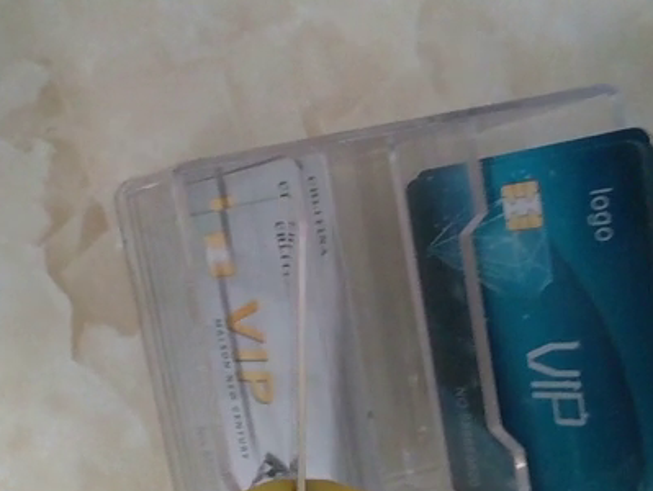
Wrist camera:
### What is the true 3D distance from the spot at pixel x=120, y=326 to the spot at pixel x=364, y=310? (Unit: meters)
It comes to 0.072 meters.

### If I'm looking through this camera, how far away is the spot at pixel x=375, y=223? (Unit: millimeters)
Looks like 195 millimeters.

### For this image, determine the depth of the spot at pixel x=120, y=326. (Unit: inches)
The spot at pixel x=120, y=326 sits about 7.2 inches away.

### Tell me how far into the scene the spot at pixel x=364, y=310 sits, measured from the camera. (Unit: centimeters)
Approximately 19.5 centimeters.

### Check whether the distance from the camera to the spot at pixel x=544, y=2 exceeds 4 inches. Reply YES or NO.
YES

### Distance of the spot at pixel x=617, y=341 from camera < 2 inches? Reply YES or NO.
NO

